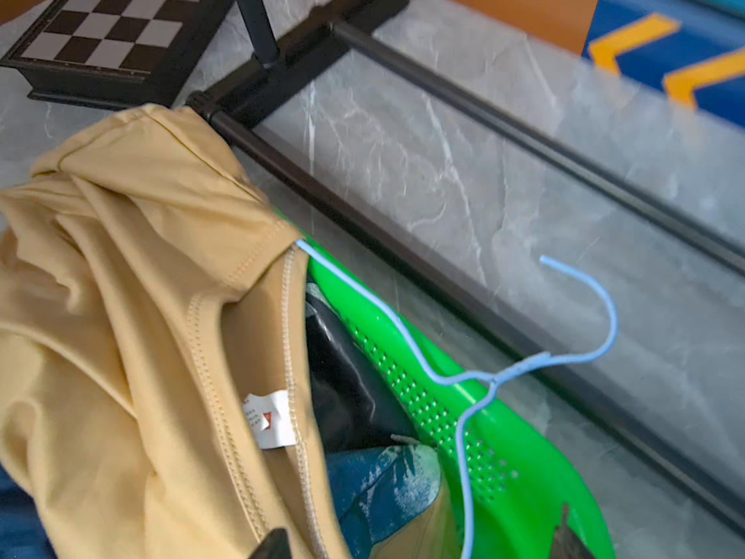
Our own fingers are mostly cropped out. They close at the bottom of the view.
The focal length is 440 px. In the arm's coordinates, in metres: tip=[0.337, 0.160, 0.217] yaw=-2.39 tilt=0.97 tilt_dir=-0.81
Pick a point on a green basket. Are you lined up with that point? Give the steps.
Green basket: at (523, 493)
Going straight down, the gripper lands at: (425, 558)
Offset right in the image ≈ 0.047 m
Offset up in the image ≈ 0.026 m
Image right, in the arm's axes = (cos(yaw), sin(yaw)) = (cos(-2.39), sin(-2.39)) = (-0.731, -0.683)
Image up, in the arm's axes = (-sin(yaw), cos(yaw)) = (0.683, -0.731)
Move = offset right × image right + offset up × image up = 0.047 × (-0.731, -0.683) + 0.026 × (0.683, -0.731) = (-0.017, -0.051) m
New position = tip + move = (0.337, 0.160) + (-0.017, -0.051) = (0.320, 0.109) m
Distance to move = √((-0.017)² + (-0.051)²) = 0.054 m
Lined up (within 0.02 m)? 0.054 ≥ 0.02, so no
